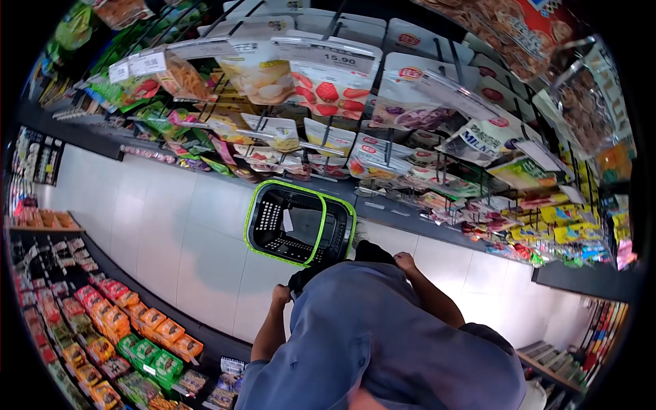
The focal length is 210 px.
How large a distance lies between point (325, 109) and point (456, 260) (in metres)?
1.658

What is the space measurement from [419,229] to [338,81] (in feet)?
3.955

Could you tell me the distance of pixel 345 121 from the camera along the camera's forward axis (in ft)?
1.938

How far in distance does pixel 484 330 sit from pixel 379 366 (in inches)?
7.80

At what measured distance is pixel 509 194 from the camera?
1.736 feet

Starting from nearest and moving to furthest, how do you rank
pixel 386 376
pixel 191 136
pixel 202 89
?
pixel 386 376, pixel 202 89, pixel 191 136

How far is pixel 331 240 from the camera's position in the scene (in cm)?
136.2

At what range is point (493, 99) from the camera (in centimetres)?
24.9

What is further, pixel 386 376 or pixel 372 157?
pixel 372 157

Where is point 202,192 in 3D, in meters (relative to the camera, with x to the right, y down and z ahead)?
(-0.986, -0.102, 1.486)

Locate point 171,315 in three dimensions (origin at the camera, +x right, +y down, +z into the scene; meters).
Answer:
(-1.286, 0.920, 1.227)

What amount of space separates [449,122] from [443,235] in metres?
1.168

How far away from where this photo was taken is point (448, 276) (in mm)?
1480

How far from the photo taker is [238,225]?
1569 mm

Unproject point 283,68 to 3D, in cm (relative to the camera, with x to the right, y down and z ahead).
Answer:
(-7.8, -25.5, 32.5)

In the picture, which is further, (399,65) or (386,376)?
(399,65)

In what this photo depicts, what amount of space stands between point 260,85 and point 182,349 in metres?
1.717

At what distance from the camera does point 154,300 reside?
3.823 feet

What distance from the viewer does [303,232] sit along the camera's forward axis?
55.69 inches

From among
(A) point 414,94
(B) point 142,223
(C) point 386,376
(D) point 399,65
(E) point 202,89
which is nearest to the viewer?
(C) point 386,376

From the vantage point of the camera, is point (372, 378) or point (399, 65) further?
point (399, 65)

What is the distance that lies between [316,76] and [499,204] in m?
0.708

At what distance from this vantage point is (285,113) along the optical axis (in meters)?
0.636
